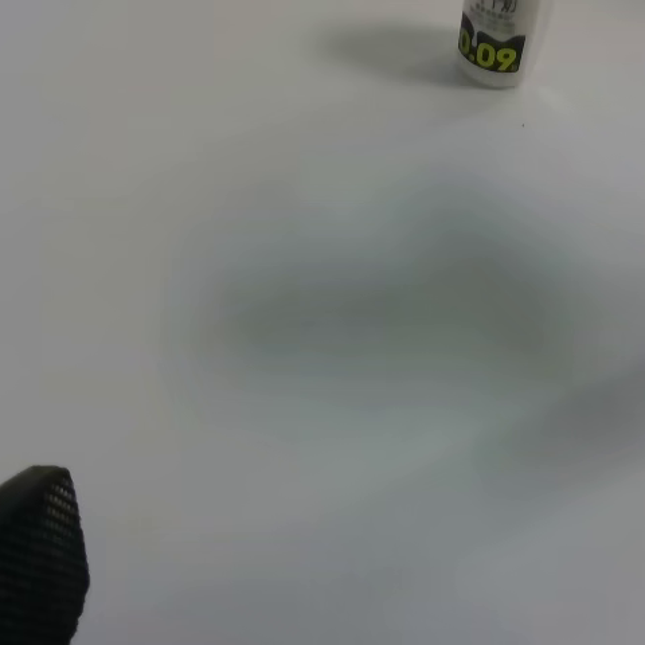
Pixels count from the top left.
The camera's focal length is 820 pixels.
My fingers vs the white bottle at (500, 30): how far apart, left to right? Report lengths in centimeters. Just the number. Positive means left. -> -7.0
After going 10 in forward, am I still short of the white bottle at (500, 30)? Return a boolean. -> True
